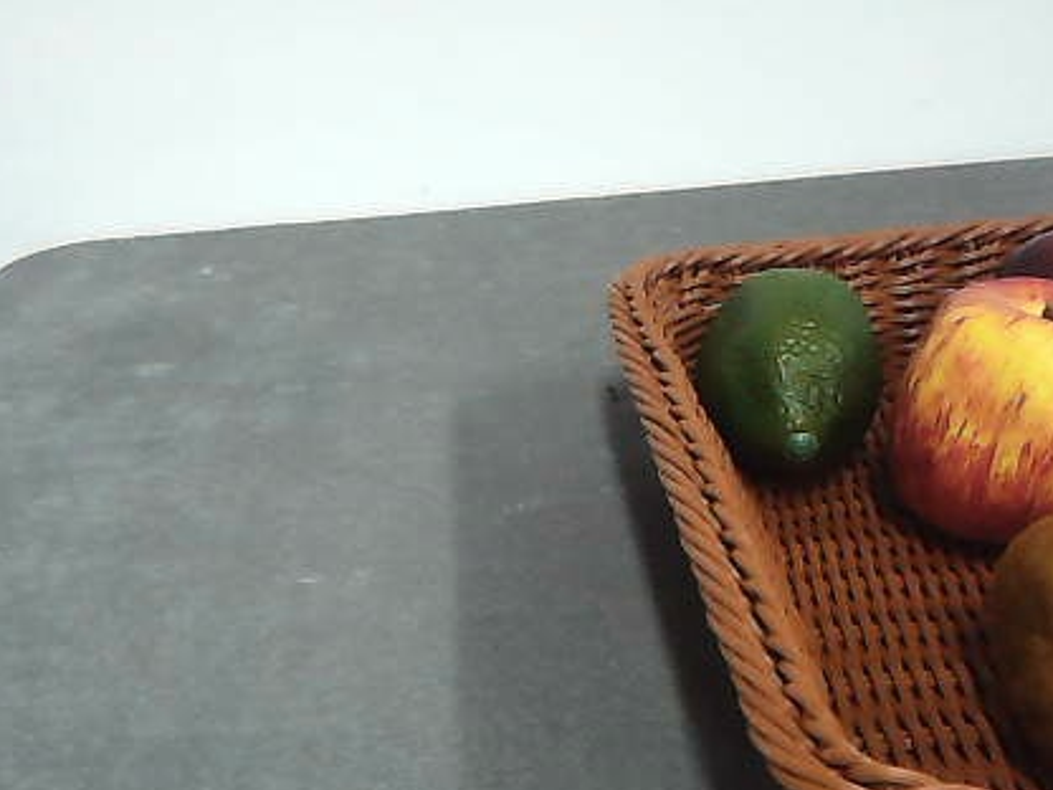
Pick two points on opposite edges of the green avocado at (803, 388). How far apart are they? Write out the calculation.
Physical size ≈ 6.9 cm
Opposite edges: (744, 283), (844, 462)
Apparent size = sqrt((844 - 744)^2 + (462 - 283)^2) = 205 px
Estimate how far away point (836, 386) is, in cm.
34.7
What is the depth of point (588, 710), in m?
0.31
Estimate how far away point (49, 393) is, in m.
0.52
